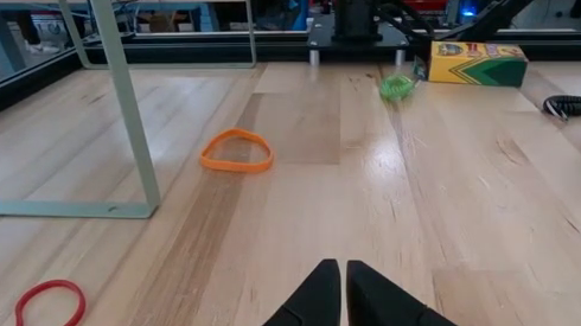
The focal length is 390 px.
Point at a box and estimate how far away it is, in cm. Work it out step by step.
Location: (478, 63)
Opposite edges: (430, 60), (526, 67)
Size in the image = √((526 − 430)² + (67 − 60)²) = 96 px
Real size ≈ 9.6 cm
Depth = focal length × real size / size in the image = 390 × 9.6 / 96 = 39.0 cm
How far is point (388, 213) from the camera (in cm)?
23.1
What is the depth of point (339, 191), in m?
0.25
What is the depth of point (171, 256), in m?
0.21
